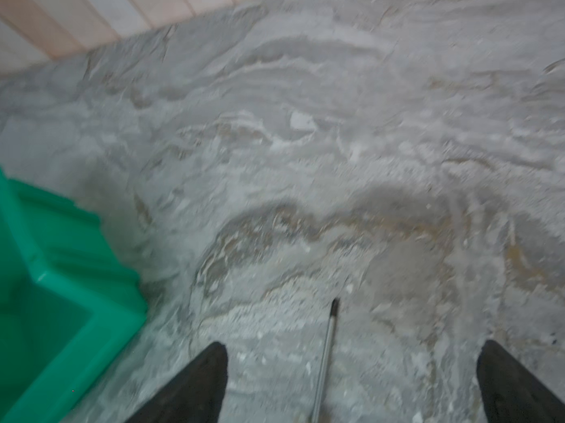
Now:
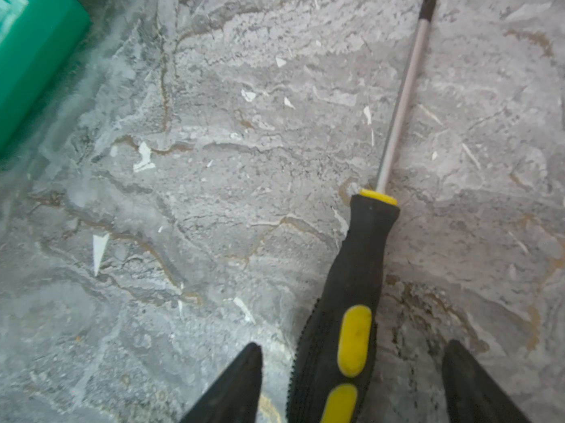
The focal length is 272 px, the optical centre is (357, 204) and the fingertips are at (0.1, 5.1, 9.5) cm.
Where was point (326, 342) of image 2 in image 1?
out of view
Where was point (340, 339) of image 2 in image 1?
out of view
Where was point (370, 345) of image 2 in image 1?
out of view
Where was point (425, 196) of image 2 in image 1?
[342, 421]
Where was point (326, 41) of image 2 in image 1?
[285, 322]
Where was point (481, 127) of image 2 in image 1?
[366, 374]
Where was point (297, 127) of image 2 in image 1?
[269, 377]
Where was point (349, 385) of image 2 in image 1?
out of view
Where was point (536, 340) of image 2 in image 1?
out of view
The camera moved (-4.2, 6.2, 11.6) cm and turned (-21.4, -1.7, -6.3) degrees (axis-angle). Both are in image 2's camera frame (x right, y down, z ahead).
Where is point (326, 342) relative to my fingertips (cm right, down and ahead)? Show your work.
In image 1: out of view, so can't triangulate
Estimated depth ≈ 8.6 cm
Right of the camera ≈ -1.0 cm
Down from the camera ≈ 4.1 cm
Offset = (right, down, depth) - fingertips = (-1.0, 4.1, 8.6) - (0.1, 5.1, 9.5) = (-1.1, -1.0, -0.9) cm
Between the fingers? maybe
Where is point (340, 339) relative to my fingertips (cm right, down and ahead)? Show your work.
In image 1: out of view, so can't triangulate
Estimated depth ≈ 8.6 cm
Right of the camera ≈ -0.5 cm
Down from the camera ≈ 4.0 cm
Offset = (right, down, depth) - fingertips = (-0.5, 4.0, 8.6) - (0.1, 5.1, 9.5) = (-0.6, -1.1, -0.9) cm
Between the fingers? maybe
